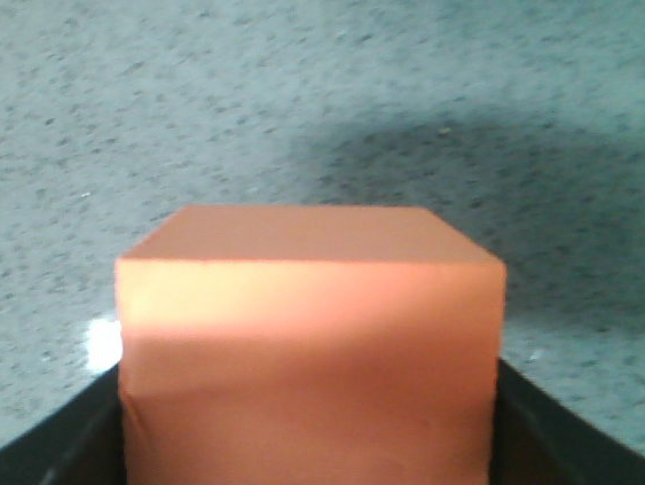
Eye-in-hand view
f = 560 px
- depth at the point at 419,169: 20.8 cm
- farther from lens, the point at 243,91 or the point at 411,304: the point at 243,91
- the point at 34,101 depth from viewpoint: 22.0 cm
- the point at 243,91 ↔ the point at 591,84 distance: 12.5 cm
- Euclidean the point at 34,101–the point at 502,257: 18.9 cm
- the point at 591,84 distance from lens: 20.1 cm
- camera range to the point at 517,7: 20.1 cm
